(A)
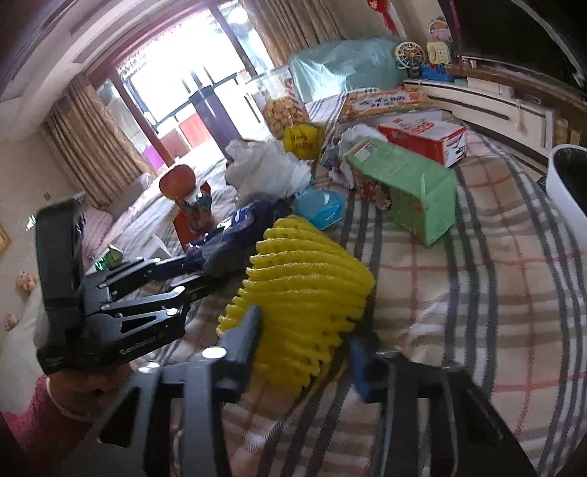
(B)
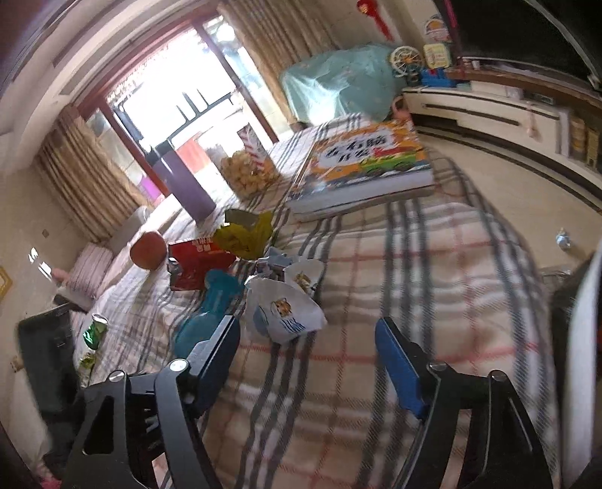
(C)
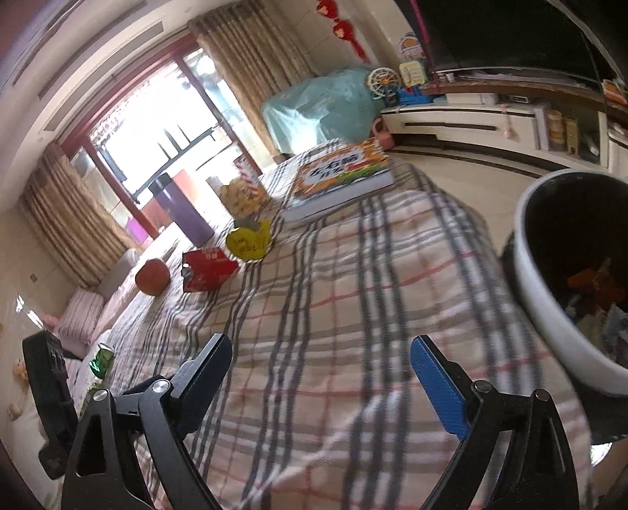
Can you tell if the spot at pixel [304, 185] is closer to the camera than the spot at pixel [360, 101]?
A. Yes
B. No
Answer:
A.
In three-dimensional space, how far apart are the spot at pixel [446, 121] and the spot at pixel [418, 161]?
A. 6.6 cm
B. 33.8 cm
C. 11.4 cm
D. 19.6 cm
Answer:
B.
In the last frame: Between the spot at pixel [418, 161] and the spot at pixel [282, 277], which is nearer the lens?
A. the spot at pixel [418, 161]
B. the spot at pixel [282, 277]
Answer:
B.
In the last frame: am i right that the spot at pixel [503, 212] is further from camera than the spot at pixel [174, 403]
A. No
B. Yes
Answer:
B.
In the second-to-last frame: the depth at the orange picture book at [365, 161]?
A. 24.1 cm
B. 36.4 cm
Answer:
A.
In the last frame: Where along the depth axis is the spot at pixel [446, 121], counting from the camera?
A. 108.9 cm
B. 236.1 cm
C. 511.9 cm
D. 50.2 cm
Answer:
A.
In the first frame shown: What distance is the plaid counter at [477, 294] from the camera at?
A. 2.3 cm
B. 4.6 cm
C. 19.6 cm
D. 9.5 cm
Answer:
D.
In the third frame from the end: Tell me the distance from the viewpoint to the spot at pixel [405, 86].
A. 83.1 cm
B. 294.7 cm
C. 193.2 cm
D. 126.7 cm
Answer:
D.
